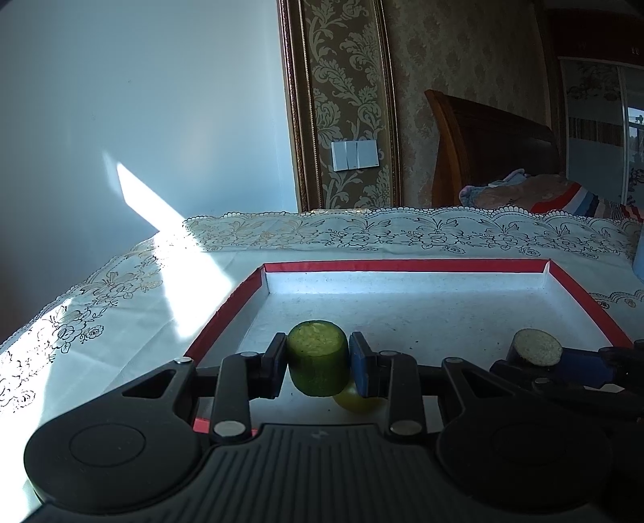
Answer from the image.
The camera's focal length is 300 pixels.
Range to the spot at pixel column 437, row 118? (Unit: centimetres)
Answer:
103.8 cm
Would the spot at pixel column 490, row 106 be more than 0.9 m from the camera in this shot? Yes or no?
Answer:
yes
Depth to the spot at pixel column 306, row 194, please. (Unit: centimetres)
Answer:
83.8 cm
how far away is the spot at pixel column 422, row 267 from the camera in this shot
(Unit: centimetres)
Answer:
28.4 cm
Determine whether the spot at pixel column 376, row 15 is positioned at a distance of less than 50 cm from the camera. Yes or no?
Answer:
no
